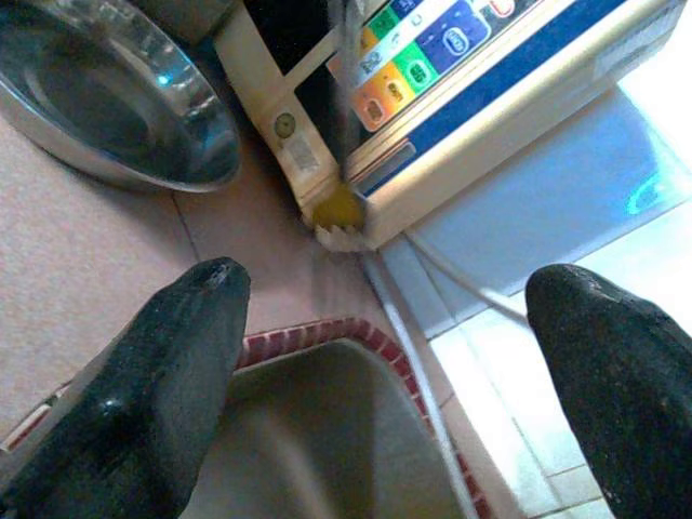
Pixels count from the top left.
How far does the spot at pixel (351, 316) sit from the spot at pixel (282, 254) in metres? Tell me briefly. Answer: Roughly 0.079 m in a straight line.
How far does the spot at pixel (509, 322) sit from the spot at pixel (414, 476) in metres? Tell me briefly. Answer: Roughly 0.168 m in a straight line.
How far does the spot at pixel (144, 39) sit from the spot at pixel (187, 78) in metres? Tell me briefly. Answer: Roughly 0.034 m in a straight line.
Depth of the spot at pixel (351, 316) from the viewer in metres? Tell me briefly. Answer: It's about 0.349 m away.
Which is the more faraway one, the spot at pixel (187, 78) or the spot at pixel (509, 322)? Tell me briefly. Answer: My answer is the spot at pixel (509, 322).
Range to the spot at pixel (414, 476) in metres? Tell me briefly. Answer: Roughly 0.352 m from the viewpoint.
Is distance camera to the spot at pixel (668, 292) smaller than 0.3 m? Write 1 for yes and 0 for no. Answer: 0
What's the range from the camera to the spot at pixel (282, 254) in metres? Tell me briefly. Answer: 0.314 m.
